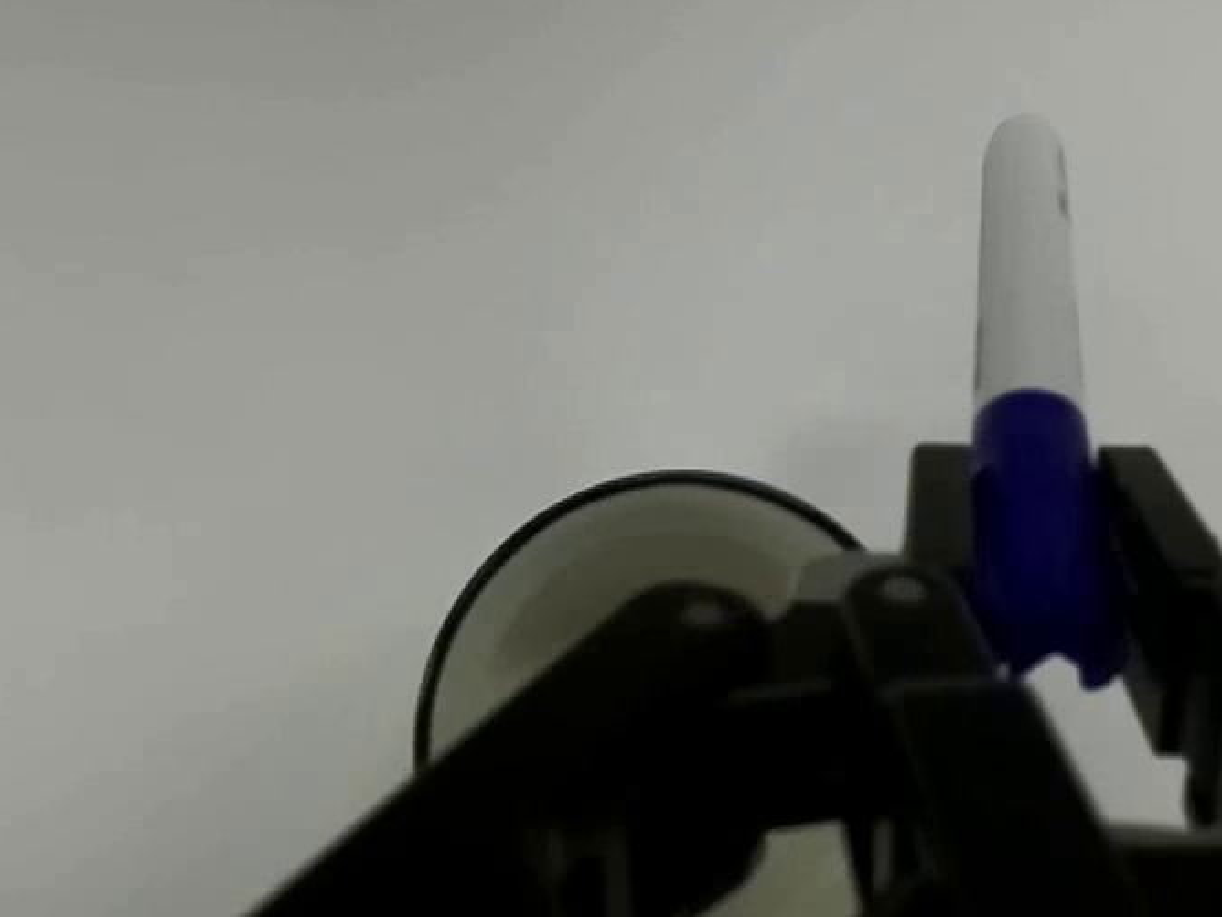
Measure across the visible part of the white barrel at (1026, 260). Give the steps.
True size ≈ 1.5 cm
Endpoints: (977, 260), (1074, 260)
Size in pixels = 1074 − 977 = 97 px
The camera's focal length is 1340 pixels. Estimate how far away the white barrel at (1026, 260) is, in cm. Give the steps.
Distance from the camera = focal length × true size ÷ size in pixels = 1340 × 1.5 ÷ 97 = 20.7 cm
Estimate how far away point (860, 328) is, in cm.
36.0
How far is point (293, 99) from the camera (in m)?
0.352
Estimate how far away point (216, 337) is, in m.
0.335
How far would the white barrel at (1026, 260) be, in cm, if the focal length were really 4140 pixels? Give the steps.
Distance from the camera = focal length × true size ÷ size in pixels = 4140 × 1.5 ÷ 97 = 64.0 cm
